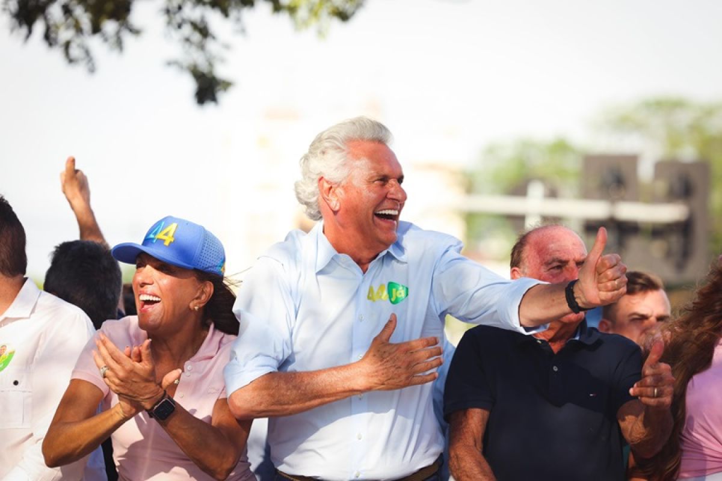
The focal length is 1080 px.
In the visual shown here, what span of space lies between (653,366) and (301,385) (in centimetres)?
122

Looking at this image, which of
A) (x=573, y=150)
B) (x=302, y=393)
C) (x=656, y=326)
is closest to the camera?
(x=302, y=393)

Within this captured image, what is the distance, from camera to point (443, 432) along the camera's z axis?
439 centimetres

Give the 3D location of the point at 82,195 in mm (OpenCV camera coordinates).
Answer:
(-1503, -242, 5809)

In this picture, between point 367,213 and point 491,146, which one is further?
point 491,146

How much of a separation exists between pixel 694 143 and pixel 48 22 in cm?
5962

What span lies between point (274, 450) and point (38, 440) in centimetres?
91

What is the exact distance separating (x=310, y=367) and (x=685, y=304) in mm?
1620

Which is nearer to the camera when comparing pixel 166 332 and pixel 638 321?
pixel 166 332

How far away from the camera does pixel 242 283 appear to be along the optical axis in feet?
13.3

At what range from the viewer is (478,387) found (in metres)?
4.21

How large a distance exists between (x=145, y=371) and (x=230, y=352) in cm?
47

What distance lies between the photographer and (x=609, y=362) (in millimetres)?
4266

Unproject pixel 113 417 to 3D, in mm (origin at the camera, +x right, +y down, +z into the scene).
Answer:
(-827, 592, 3602)

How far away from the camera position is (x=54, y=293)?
505 cm

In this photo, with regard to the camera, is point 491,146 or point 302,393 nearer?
point 302,393

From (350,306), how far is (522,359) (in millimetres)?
777

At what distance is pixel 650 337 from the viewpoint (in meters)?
4.60

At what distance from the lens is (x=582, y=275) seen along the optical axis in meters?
3.39

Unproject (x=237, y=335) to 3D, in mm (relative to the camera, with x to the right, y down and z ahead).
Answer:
(-481, 369, 4191)

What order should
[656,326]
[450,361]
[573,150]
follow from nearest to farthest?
[450,361] → [656,326] → [573,150]

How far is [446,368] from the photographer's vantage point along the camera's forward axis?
182 inches

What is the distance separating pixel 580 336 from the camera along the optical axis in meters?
4.29
